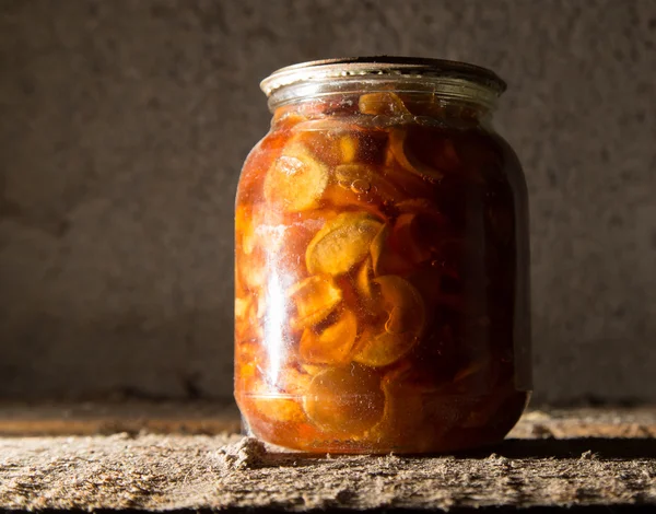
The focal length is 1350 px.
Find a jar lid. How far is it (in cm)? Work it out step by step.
Position in the image: (381, 71)
Endpoints: (260, 82), (492, 71)
Size in pixels = √((492 - 260)² + (82 - 71)²) = 232 px
Physical size ≈ 8.4 cm
Depth = focal length · physical size / size in pixels = 1350 · 8.4 / 232 = 48.9 cm
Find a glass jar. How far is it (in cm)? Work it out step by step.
Position in the image: (383, 261)
Endpoints: (379, 452), (383, 58)
Size in pixels = √((383 - 379)² + (452 - 58)²) = 394 px
Physical size ≈ 14.0 cm
Depth = focal length · physical size / size in pixels = 1350 · 14.0 / 394 = 48.0 cm
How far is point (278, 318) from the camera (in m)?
0.487
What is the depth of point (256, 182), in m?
0.504
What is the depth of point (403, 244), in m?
0.470
